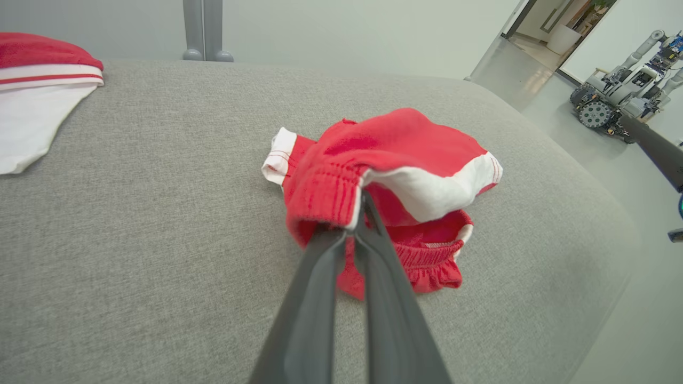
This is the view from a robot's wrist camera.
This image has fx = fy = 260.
Quick sanity check: the ribbed waistband near (325, 192) more than 2 inches out from the camera? Yes
Is pixel (544, 15) in excess of 90 inches from the lens? Yes
How far into the scene is pixel (196, 257), counting from the camera? Use inches. Answer in a sentence. Looking through the camera, pixel (196, 257) is about 6.5 inches away.
I want to know how far pixel (327, 198) is from the camera. Use inches. Answer in a sentence. From the viewpoint of this photo, pixel (327, 198) is 3.4 inches away.
I need the depth offset of pixel (270, 60) relative to pixel (150, 322), please. Use inches. Answer in a sentence. With pixel (150, 322) set to zero depth, pixel (270, 60) sits at 20.7 inches.
